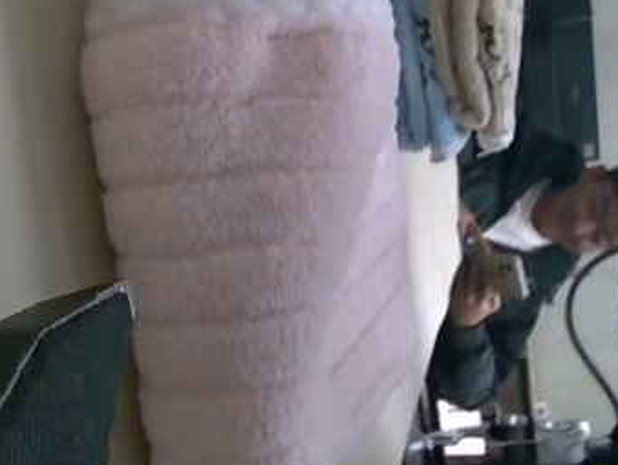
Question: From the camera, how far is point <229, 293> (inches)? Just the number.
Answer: 4.9

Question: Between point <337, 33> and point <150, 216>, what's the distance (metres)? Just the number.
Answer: 0.048

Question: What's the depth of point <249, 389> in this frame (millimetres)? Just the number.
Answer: 127

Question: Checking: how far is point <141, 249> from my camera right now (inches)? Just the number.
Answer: 4.9

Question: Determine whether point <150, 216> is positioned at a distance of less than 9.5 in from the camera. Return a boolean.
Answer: True

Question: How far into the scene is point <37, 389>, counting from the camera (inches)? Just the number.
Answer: 2.9

